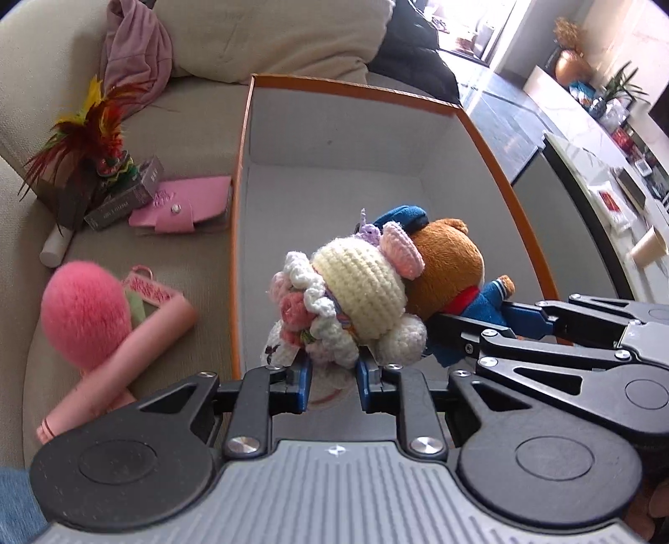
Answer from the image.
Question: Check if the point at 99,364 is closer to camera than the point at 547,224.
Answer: Yes.

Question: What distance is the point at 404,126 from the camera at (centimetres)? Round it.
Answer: 31 centimetres.

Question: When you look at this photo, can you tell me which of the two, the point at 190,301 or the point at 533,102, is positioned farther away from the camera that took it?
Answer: The point at 533,102.

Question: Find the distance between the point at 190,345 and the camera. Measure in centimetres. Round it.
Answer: 22 centimetres.

